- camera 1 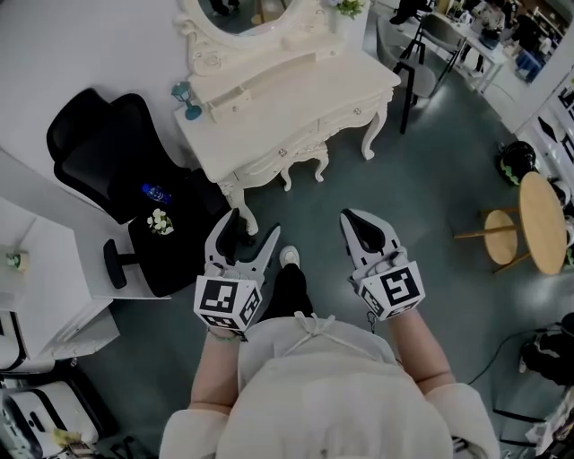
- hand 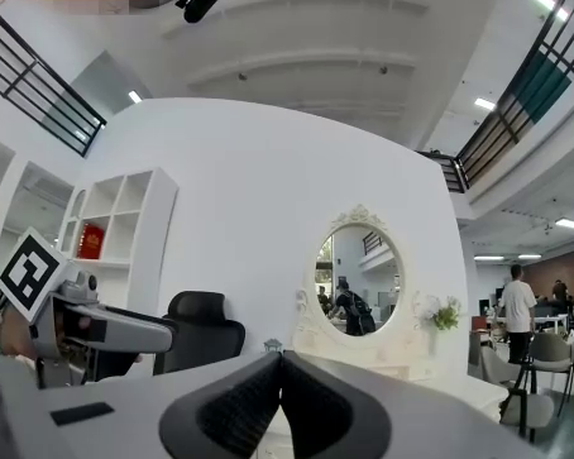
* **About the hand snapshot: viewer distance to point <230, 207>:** 120.9 cm
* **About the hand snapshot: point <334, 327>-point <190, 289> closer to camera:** Point <334, 327>
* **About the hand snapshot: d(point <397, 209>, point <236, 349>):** 117.5 cm
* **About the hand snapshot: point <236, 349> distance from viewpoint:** 78.9 cm
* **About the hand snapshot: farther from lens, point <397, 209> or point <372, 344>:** Point <397, 209>
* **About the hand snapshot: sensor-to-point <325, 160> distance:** 123.8 cm
